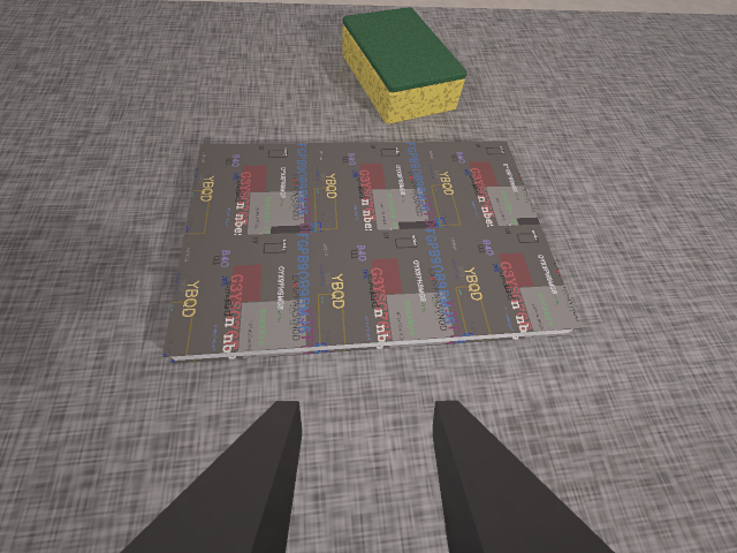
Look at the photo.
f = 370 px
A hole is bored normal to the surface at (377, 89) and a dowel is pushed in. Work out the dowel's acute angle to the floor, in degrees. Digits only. 1
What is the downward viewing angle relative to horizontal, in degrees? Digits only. 60
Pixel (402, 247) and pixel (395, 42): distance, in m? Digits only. 0.206
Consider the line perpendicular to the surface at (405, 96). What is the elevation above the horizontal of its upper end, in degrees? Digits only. 3
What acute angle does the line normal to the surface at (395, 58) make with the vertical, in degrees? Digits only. 0
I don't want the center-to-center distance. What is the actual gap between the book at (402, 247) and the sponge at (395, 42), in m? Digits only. 0.036
